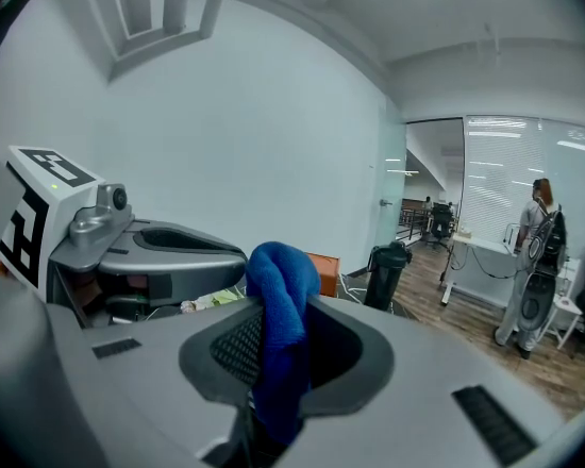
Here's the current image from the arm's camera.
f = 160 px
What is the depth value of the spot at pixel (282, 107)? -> 93.0 centimetres
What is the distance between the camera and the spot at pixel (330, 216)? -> 147.4 centimetres
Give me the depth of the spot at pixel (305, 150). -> 113.4 centimetres
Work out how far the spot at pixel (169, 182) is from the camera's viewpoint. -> 70.9 centimetres
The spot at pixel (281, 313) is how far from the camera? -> 8.5 centimetres
